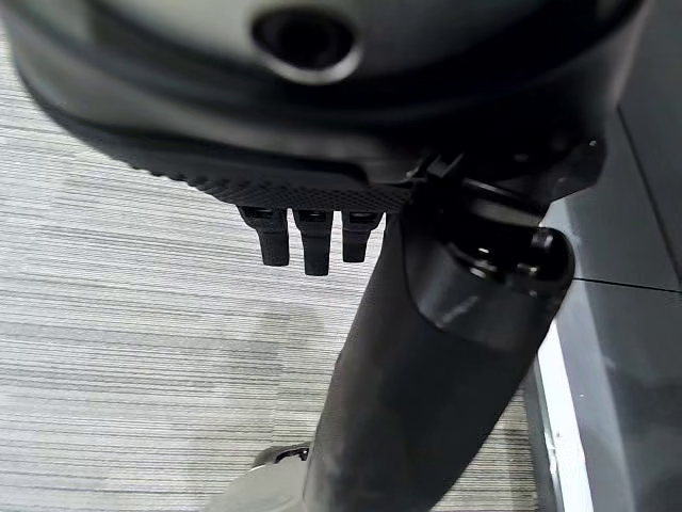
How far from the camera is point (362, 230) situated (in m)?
0.13

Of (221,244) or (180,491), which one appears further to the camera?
(221,244)

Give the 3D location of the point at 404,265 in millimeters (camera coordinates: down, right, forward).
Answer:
(-1, 9, 62)

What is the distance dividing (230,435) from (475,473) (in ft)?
1.39

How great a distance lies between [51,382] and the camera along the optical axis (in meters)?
0.52

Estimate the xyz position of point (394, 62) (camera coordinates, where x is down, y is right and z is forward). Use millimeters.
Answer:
(-29, 5, 45)

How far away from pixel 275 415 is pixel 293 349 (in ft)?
0.37

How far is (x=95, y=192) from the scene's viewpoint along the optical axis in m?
0.61

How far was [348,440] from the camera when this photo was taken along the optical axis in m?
0.08

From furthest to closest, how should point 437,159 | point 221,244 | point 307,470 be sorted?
point 221,244 > point 307,470 > point 437,159

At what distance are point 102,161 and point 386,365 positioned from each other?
0.80m

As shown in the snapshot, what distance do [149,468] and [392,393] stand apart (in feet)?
2.02

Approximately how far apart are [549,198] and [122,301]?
0.68 m

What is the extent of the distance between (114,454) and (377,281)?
641 mm

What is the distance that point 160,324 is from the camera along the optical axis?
0.56 meters

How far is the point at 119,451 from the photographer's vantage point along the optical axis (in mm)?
501

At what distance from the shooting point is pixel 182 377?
545mm

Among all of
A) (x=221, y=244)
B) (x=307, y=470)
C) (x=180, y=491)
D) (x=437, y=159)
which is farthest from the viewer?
(x=221, y=244)

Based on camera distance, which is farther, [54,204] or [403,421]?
[54,204]

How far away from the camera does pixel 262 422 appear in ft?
1.79

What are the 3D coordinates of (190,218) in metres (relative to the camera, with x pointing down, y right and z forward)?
(-0.097, -0.322, 0.627)

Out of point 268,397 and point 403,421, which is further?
point 268,397

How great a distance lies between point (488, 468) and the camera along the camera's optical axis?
56.5 cm
